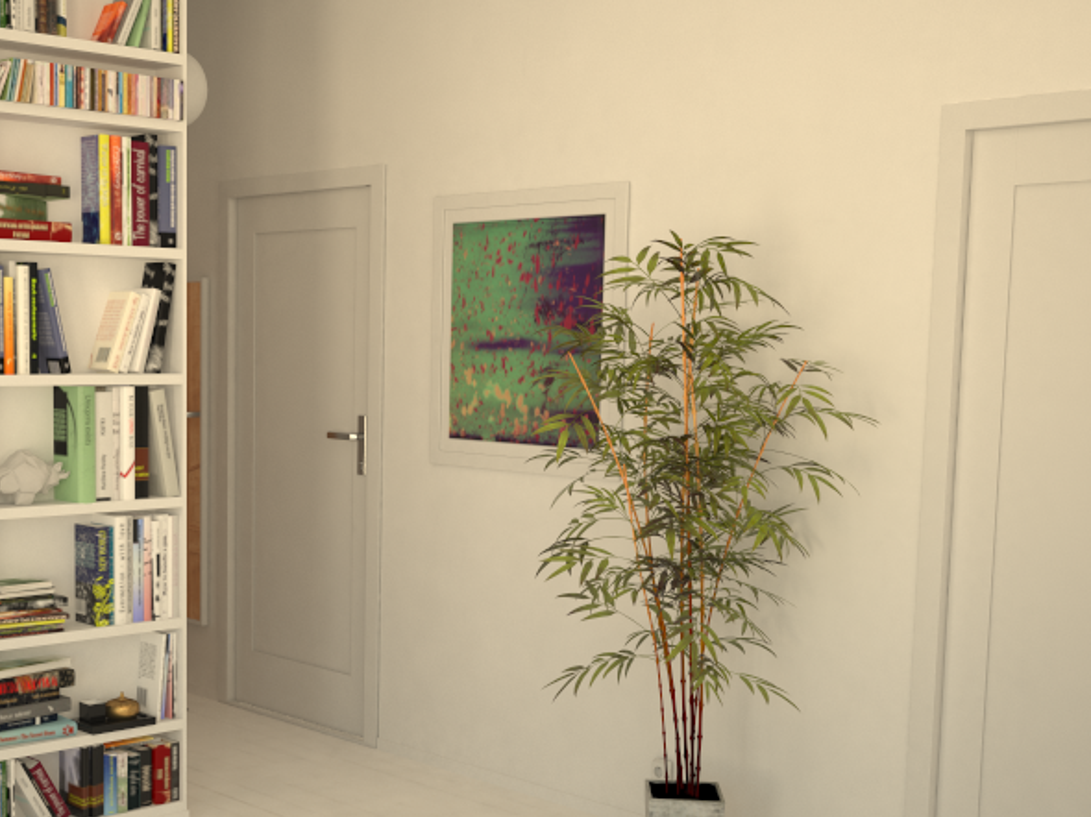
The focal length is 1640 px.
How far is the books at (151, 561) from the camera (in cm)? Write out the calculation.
Edge pixels: (154, 515), (153, 619)
Physical size ≈ 30.7 cm
Apparent size = √((154 - 153)² + (619 - 515)²) = 104 px
Depth = focal length · physical size / apparent size = 1640 · 30.7 / 104 = 484.1 cm
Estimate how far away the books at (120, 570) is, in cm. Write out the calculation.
Edge pixels: (122, 516), (122, 624)
Physical size ≈ 31.7 cm
Apparent size = 624 - 516 = 108 px
Depth = focal length · physical size / apparent size = 1640 · 31.7 / 108 = 481.4 cm
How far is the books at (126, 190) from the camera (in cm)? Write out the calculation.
Edge pixels: (127, 136), (127, 245)
Physical size ≈ 30.9 cm
Apparent size = 245 - 136 = 109 px
Depth = focal length · physical size / apparent size = 1640 · 30.9 / 109 = 464.9 cm
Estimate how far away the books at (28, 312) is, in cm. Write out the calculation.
Edge pixels: (23, 263), (26, 374)
Physical size ≈ 30.4 cm
Apparent size = √((26 - 23)² + (374 - 263)²) = 111 px
Depth = focal length · physical size / apparent size = 1640 · 30.4 / 111 = 449.2 cm
